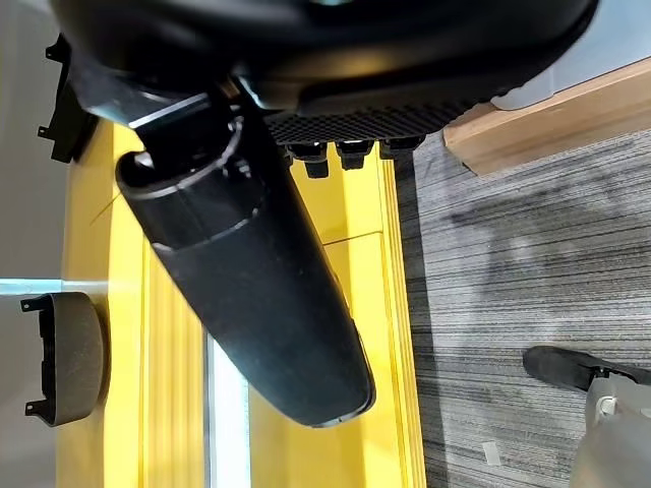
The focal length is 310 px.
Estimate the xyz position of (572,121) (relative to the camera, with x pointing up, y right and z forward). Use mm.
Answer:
(185, 356, 443)

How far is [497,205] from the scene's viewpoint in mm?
609

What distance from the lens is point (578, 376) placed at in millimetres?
489

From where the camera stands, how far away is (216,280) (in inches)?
2.66

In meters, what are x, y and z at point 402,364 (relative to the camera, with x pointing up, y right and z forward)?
(-0.198, 0.138, 0.538)

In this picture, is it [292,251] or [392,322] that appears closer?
[292,251]

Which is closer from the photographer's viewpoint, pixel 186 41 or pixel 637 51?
pixel 186 41

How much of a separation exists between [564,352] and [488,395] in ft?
0.532

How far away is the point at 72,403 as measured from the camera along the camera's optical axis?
11.91 inches

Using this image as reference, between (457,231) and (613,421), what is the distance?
441mm

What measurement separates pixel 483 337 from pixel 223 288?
0.663m

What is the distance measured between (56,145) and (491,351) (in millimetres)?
800

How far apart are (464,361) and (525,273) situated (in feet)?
0.697

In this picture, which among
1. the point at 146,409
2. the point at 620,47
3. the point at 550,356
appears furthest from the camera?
the point at 550,356

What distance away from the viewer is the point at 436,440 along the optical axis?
66.5 cm

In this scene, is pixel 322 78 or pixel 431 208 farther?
pixel 431 208

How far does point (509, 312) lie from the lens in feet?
1.926

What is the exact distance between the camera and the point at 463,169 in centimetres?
65.8

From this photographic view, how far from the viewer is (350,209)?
0.624 m

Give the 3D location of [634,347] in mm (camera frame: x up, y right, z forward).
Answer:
(-149, 480, 470)

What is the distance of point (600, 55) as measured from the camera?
0.336m

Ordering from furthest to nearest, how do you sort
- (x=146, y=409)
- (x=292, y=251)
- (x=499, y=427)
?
(x=499, y=427) > (x=146, y=409) > (x=292, y=251)

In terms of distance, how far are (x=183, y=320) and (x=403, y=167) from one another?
0.626 m
